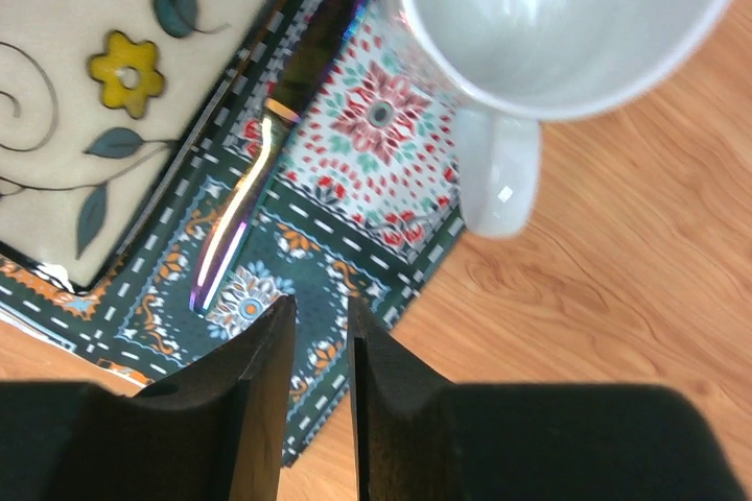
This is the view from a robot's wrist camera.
How far to the left or right of where the gripper is pointing is the white mug seen at (547, 52)? (Unit: centimetres) Reply in plain English.
My estimate is 9.1 cm right.
Quick check: fingertips to the iridescent knife seen at (244, 197), along the approach axis, how far? (Unit: centimetres) Reply in plain English.
It's 7.6 cm.
Looking at the gripper, is the iridescent knife seen at (244, 197) off to its left or its right? Reply in plain English.
The iridescent knife seen at (244, 197)? left.
How far past the fingertips, in the pointing direction, is the white mug seen at (547, 52)? (Unit: centimetres) Reply in plain English.
Looks like 9.7 cm.
